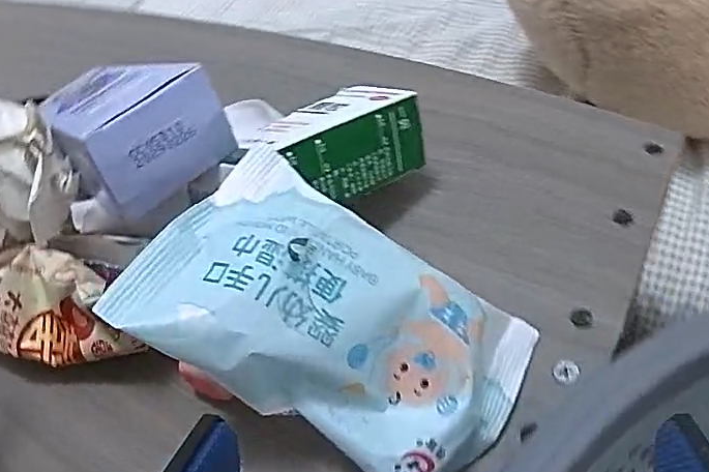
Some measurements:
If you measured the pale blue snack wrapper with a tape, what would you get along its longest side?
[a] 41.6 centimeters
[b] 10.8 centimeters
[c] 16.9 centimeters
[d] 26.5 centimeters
b
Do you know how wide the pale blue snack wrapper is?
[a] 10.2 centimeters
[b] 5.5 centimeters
b
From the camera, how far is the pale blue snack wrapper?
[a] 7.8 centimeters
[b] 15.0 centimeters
b
